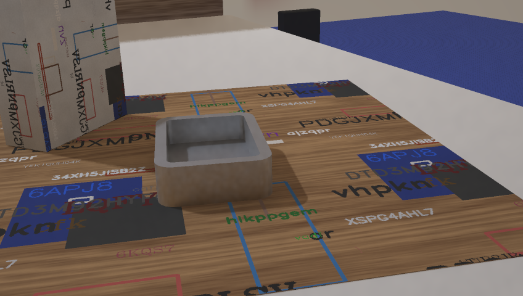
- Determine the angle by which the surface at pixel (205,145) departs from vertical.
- around 90 deg
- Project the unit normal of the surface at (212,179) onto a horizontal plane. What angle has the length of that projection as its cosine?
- around 0 deg
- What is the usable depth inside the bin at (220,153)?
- around 1.5 cm
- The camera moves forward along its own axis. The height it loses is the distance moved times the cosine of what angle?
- around 69 deg
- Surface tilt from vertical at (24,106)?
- around 0 deg
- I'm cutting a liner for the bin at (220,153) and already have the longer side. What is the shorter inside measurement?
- around 4.5 cm
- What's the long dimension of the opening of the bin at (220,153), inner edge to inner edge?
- around 6.5 cm
